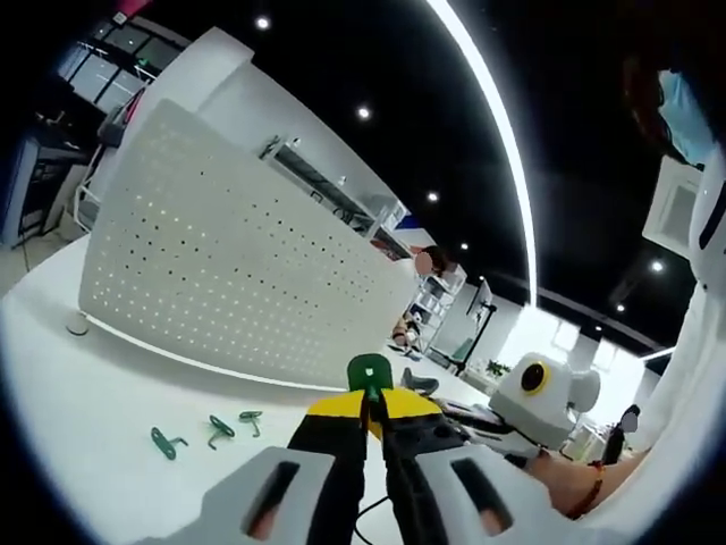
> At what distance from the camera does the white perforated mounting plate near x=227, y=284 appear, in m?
Approximately 0.346 metres.
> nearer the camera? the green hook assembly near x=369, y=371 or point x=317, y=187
The green hook assembly near x=369, y=371 is nearer.
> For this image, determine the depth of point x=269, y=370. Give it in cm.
Somewhere near 45.0 centimetres.
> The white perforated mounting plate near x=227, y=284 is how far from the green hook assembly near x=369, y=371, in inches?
Close to 12.8 inches.
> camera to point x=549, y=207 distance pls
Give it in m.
Roughly 2.395 metres.
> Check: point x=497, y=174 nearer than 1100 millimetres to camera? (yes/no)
no
